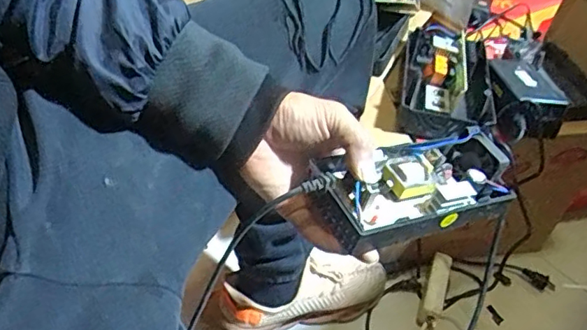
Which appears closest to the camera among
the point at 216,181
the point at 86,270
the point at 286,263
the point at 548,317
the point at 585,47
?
the point at 86,270

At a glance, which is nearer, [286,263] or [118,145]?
[118,145]

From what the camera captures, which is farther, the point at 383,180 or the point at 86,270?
the point at 383,180

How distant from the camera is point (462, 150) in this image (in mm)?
504

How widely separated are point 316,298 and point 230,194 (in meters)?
0.399

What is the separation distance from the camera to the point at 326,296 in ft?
2.669

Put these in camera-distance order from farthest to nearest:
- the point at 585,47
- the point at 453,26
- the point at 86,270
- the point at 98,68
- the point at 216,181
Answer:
the point at 453,26, the point at 585,47, the point at 216,181, the point at 98,68, the point at 86,270

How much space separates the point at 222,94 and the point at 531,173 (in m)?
0.568

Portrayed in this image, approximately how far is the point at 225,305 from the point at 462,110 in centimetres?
44.4

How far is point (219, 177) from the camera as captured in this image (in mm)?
455

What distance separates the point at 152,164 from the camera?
432 millimetres

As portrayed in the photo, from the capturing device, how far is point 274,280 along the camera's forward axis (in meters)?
0.750

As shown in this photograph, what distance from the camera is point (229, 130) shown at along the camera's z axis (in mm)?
426

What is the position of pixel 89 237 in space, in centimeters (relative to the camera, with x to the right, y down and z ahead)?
(-13.6, 4.8, 36.7)

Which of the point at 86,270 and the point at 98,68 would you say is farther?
the point at 98,68

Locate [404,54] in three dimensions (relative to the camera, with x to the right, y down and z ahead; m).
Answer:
(0.173, -0.172, 0.860)

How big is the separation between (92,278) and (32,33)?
174mm

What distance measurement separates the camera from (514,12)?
0.993 meters

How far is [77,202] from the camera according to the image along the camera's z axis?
37.7 cm

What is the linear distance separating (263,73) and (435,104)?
377 mm

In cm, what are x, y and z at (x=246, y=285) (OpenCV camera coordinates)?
(-6.5, 16.6, 76.0)

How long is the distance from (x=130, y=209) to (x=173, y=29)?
0.442ft

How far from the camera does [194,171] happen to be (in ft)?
1.476
